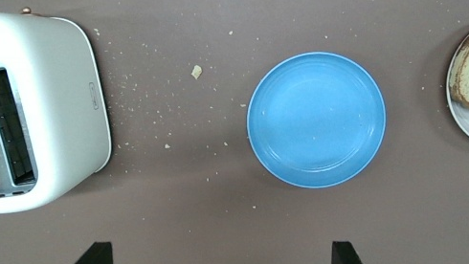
Which way should the gripper drift, right or left, to bump into the toaster?
left
Which edge of the toaster, right or left as the camera sees it, should a person grab to hold it at the end nearest the gripper?
right
If this photo were rotated 360 degrees, which side would the plate seen at (317, 115) be on, right or left?
right
